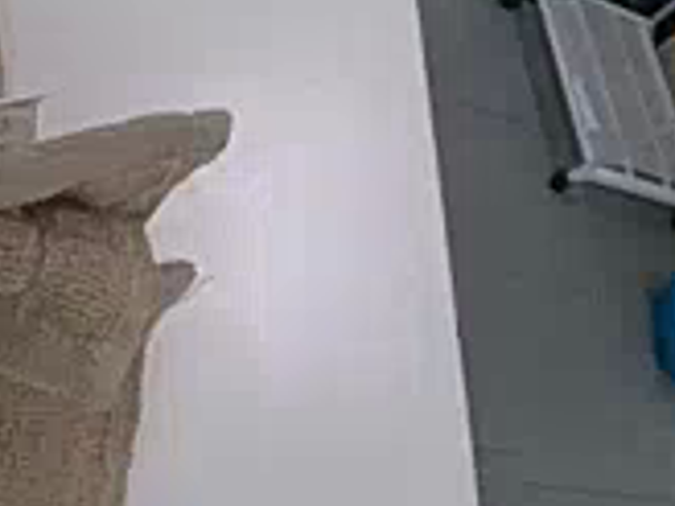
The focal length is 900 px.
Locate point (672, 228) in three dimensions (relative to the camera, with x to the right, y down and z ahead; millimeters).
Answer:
(742, -59, 2225)

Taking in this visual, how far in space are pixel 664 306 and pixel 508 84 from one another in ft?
1.872

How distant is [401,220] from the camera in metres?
0.453

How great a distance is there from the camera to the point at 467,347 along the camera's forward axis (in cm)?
164.8

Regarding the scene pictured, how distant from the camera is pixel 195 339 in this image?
355 mm

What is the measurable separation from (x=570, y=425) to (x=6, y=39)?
1520 millimetres

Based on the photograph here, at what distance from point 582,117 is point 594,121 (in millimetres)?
45

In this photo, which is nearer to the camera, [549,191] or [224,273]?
[224,273]

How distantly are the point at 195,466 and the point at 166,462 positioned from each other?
0.039ft

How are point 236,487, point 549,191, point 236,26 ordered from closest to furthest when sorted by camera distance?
point 236,487 → point 236,26 → point 549,191

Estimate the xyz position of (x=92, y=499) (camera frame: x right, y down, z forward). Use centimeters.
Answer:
(-8.4, 8.5, 29.7)

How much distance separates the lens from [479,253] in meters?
1.779

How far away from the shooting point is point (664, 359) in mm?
1972

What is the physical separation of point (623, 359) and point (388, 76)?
1.533 metres

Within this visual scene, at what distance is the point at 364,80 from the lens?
0.482 metres

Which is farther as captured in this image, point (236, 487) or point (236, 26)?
point (236, 26)

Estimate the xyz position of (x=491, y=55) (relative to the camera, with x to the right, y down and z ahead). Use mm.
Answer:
(331, -445, 2102)

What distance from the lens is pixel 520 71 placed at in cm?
214.1

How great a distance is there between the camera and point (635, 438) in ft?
5.979

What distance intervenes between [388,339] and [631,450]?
151.0 centimetres

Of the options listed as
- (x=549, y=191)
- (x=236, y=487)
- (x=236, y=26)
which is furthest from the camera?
(x=549, y=191)

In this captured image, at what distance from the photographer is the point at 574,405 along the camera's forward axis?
1.754 meters
